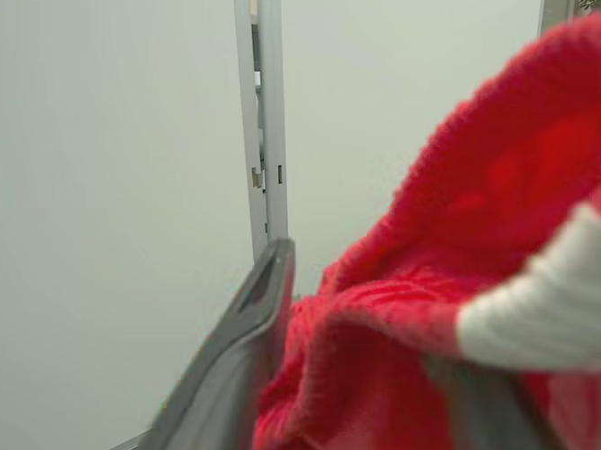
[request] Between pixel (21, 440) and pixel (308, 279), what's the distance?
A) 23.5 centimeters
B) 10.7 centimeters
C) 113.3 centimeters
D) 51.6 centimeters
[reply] D
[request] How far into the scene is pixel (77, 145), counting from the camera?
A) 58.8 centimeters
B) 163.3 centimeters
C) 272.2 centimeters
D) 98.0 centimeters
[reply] A
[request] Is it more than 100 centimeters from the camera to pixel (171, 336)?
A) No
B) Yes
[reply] A
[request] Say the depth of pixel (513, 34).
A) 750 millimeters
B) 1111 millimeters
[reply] B
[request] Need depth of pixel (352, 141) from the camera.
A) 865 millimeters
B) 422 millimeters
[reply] A
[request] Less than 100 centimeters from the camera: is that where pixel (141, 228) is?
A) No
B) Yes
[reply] B
